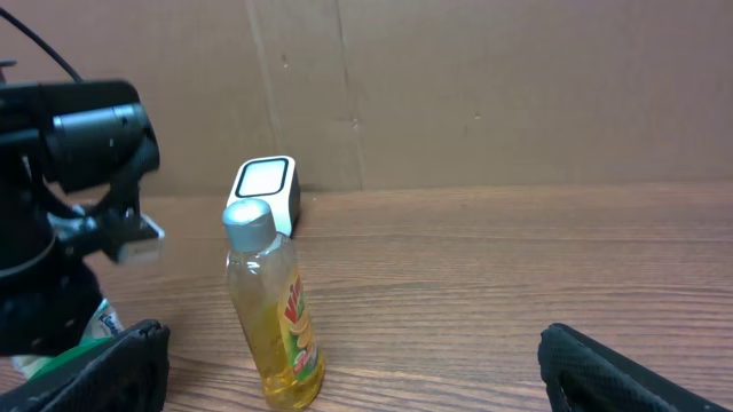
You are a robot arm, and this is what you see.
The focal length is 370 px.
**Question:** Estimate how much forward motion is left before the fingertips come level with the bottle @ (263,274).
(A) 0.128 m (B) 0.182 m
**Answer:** A

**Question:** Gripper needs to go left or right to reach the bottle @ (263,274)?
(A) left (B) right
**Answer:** A

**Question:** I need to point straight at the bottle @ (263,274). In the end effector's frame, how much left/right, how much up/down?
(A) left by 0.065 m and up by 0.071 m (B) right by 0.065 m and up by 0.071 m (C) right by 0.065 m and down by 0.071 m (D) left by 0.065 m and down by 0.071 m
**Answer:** D

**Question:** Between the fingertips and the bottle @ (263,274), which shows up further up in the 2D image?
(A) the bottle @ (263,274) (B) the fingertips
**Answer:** A

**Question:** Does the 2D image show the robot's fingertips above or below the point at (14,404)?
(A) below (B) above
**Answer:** B

